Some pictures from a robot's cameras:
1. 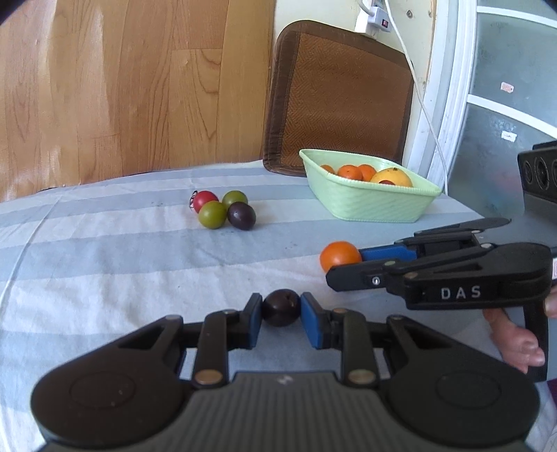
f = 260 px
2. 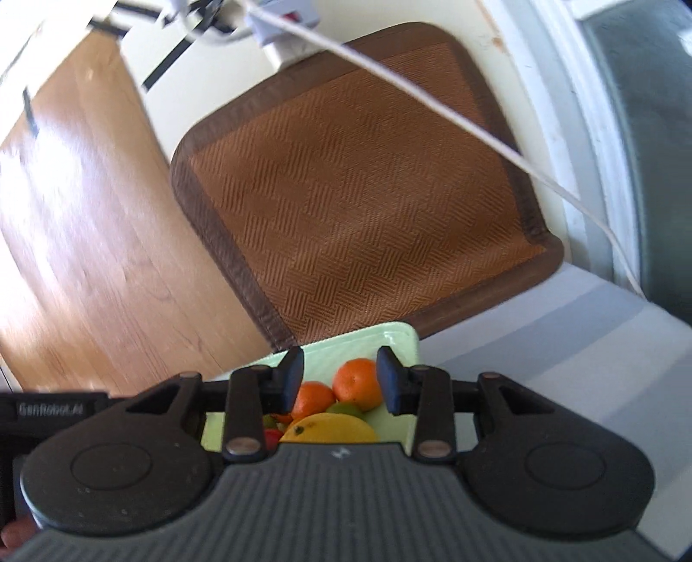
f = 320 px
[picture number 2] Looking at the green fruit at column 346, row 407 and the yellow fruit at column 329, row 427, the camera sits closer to the yellow fruit.
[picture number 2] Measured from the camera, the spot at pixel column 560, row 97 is two hundred sixty-five millimetres away.
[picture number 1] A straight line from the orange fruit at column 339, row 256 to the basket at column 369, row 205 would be one hundred twenty-seven millimetres long.
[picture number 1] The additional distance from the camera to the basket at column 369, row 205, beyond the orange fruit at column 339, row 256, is one hundred one millimetres.
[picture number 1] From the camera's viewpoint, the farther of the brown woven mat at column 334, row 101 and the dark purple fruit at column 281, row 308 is the brown woven mat.
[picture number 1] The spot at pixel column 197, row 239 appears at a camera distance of two hundred thirty-four millimetres.
